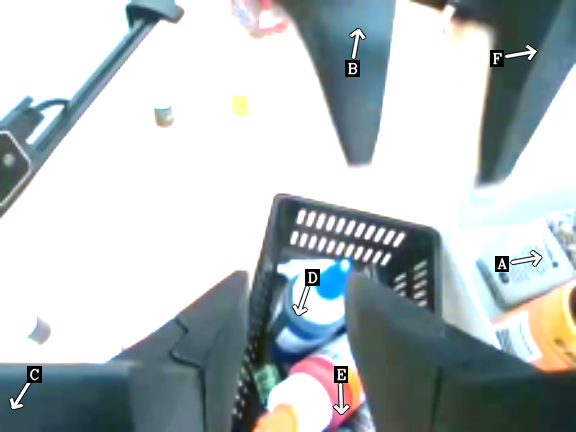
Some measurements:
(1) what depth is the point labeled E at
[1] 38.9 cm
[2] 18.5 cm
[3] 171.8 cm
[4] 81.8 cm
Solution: 2
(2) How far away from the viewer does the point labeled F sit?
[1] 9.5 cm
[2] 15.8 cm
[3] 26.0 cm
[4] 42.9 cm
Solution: 1
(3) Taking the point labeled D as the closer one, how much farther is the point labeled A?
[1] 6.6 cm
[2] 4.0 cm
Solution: 1
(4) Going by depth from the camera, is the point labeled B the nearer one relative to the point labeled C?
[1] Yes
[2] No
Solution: 2
